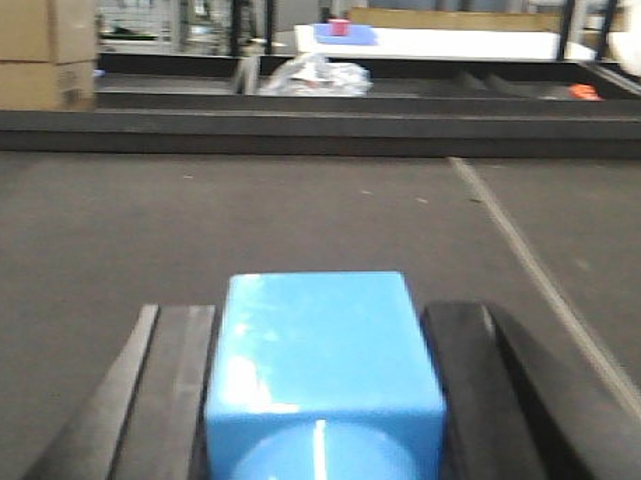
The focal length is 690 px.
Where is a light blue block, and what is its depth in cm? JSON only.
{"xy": [321, 344], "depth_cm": 9.5}
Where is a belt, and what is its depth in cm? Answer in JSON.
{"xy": [39, 248], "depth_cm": 89.4}
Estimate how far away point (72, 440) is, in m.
0.086
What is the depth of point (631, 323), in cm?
78.0
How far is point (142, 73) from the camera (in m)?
1.855
